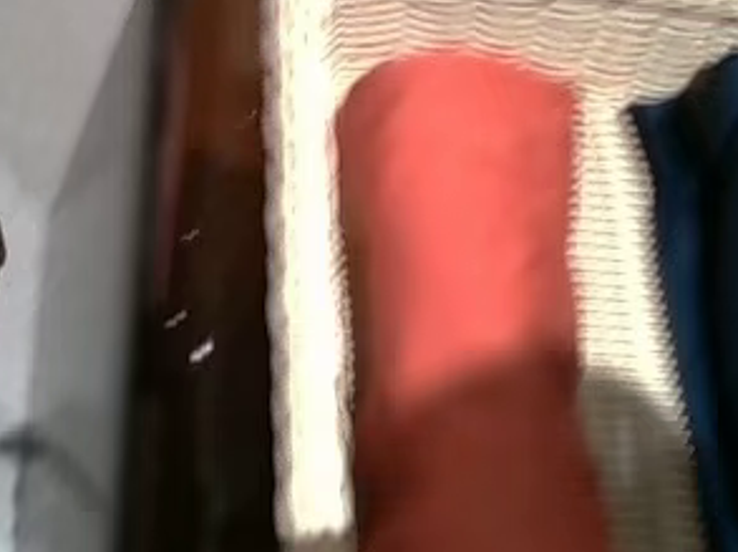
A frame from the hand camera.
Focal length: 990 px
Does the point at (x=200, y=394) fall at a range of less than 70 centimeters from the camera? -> yes
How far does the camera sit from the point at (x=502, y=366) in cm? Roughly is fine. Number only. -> 30
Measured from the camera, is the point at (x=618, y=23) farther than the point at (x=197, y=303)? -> yes
